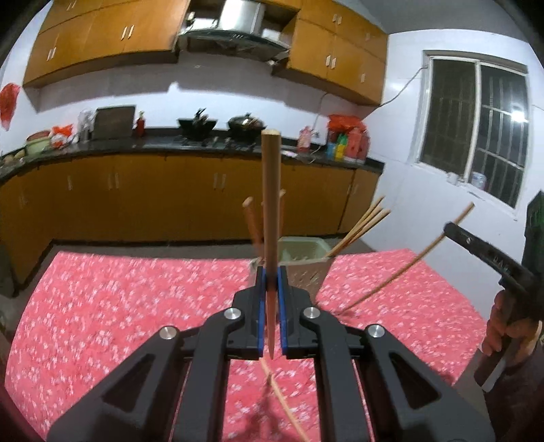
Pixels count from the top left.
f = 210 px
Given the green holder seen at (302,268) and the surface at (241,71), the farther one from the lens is the surface at (241,71).
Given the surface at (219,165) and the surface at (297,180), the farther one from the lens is the surface at (297,180).
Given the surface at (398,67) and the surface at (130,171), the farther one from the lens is the surface at (398,67).
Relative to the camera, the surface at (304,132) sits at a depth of 1.90m.
